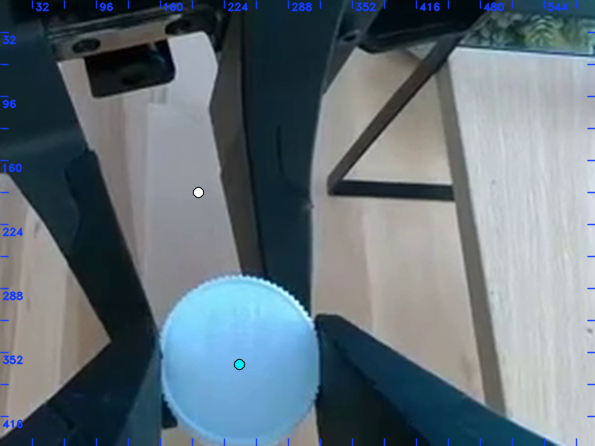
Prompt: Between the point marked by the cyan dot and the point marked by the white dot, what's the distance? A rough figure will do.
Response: 30 cm.

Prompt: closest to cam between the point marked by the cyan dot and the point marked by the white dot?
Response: The point marked by the cyan dot.

